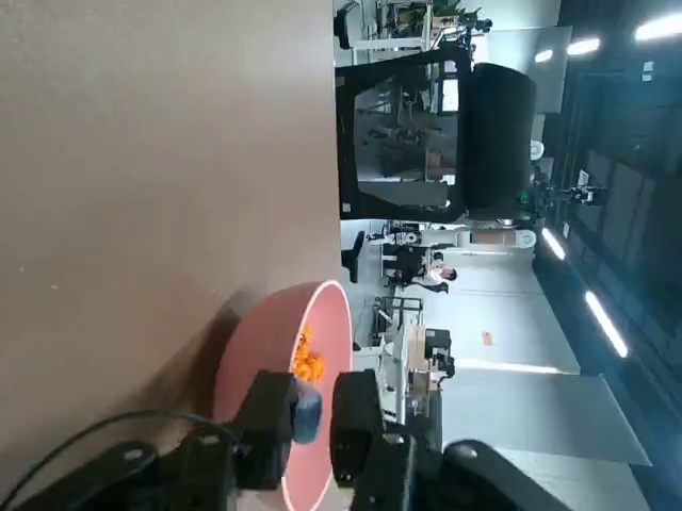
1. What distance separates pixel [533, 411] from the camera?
~546.3 centimetres
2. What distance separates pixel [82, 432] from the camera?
~14.2 centimetres
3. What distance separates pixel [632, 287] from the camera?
~520.3 centimetres
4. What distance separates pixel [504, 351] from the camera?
~631.4 centimetres
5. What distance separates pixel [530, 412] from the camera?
~545.2 centimetres
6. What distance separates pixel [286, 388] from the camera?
~13.7 centimetres
